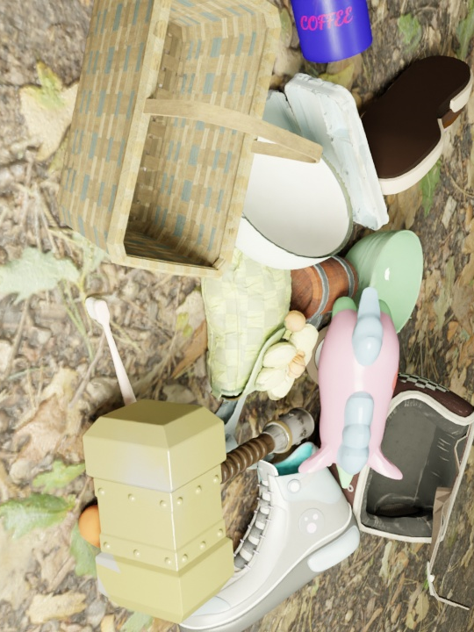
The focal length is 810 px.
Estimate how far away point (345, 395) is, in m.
0.868
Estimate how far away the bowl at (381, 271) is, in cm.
109.1
